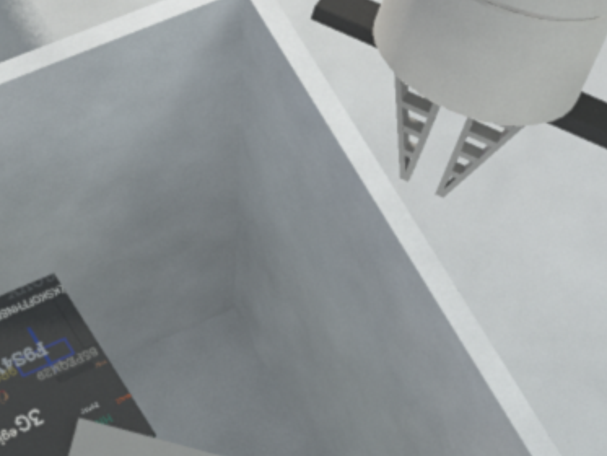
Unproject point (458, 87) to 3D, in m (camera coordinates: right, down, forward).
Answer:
(0.048, -0.043, 0.547)

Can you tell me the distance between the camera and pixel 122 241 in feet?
2.080

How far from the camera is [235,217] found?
0.661 meters

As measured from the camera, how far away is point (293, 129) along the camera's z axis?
21.61 inches

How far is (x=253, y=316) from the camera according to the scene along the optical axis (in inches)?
27.60

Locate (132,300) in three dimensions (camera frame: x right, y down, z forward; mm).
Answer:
(-66, 28, 676)

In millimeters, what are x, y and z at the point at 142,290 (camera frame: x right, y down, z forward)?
(-62, 24, 674)

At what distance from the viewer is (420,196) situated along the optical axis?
761 millimetres

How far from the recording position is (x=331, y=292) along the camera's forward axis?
0.583 meters

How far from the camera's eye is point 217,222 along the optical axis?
0.657m

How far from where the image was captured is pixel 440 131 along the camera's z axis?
0.778 meters

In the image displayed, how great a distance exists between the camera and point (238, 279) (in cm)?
69.9
